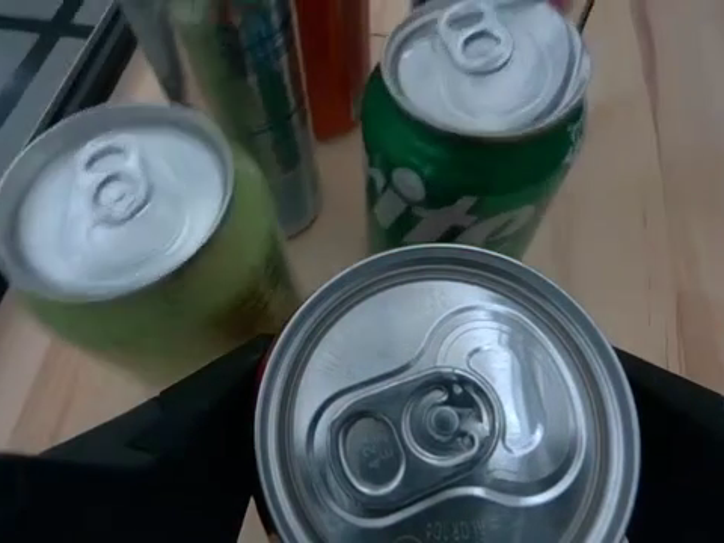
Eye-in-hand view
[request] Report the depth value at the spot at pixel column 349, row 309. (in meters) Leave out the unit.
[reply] 0.083
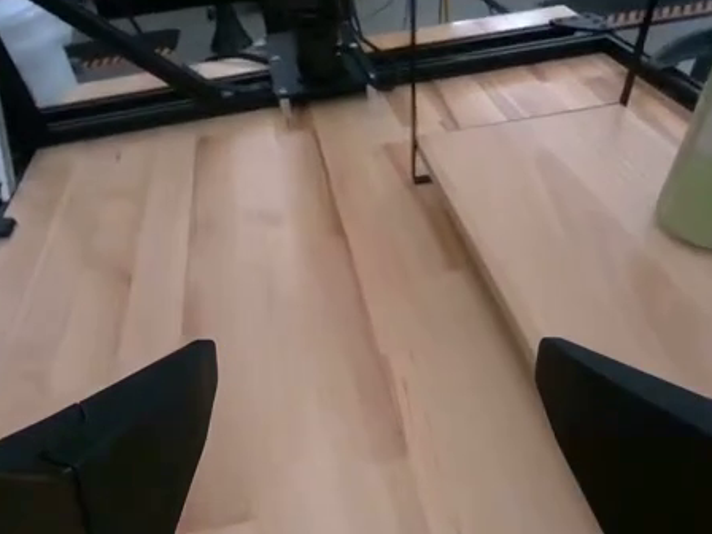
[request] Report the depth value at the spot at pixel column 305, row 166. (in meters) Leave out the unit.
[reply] 0.534
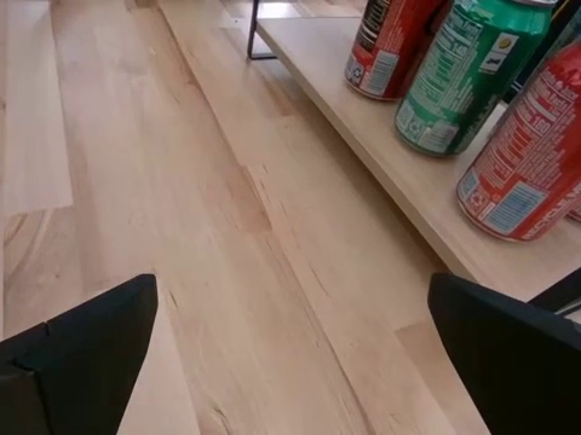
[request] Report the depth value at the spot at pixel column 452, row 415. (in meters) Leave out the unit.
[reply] 0.238
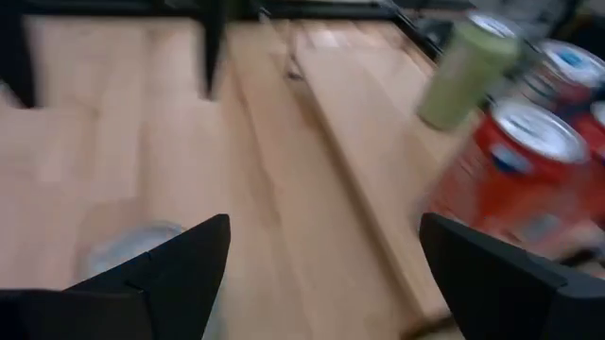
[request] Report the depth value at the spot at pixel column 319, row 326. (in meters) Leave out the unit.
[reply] 0.256
